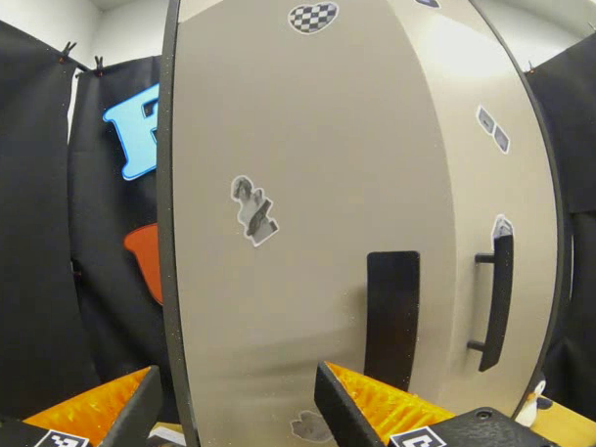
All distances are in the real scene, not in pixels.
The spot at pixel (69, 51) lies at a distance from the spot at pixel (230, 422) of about 1181 millimetres.
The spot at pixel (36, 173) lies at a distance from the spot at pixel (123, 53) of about 1090 millimetres.
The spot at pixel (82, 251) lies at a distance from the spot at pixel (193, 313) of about 698 millimetres.
